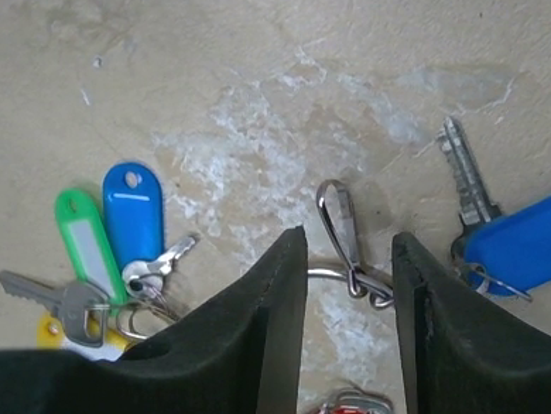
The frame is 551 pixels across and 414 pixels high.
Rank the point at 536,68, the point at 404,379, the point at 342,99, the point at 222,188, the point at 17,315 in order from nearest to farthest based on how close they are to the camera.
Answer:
1. the point at 404,379
2. the point at 536,68
3. the point at 342,99
4. the point at 222,188
5. the point at 17,315

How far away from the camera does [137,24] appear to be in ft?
0.600

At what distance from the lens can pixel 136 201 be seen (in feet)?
0.650

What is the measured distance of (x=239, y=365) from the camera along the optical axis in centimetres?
6.7

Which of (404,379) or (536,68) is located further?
(536,68)

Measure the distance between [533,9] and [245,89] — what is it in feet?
0.289

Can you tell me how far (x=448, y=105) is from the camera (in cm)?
15.5

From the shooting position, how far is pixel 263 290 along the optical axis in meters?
0.101

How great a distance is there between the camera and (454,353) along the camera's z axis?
0.066 metres

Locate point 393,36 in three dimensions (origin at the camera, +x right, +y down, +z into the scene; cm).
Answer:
(3.4, -4.9, 15.5)

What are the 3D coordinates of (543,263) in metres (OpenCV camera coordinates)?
(0.076, 0.016, 0.150)

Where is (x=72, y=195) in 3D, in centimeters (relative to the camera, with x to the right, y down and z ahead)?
(-7.1, -0.4, 20.6)

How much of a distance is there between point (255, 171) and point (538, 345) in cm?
12.4

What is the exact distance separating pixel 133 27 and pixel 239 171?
58 mm

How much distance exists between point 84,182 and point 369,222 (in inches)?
4.08

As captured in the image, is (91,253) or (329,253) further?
(91,253)

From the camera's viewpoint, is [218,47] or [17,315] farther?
[17,315]

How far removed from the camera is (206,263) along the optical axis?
19.7 centimetres

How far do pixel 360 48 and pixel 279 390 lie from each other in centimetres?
10.3

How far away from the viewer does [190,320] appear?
9.0cm

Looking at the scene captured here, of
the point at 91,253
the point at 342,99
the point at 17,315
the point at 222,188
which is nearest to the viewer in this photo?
the point at 342,99

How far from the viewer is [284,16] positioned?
0.165 m

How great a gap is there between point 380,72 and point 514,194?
53 millimetres
